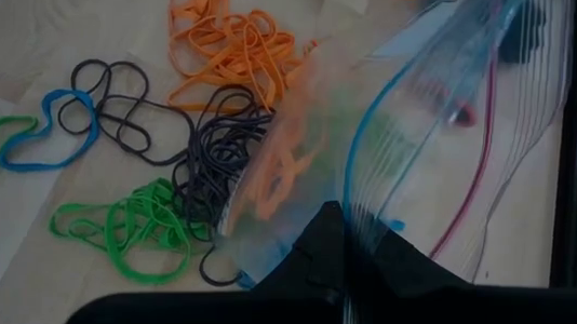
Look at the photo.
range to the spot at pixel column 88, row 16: 267 mm
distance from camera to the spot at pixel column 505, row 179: 379 mm
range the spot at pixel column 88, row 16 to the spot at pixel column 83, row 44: 23 mm
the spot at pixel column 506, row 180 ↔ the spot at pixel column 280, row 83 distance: 277 mm
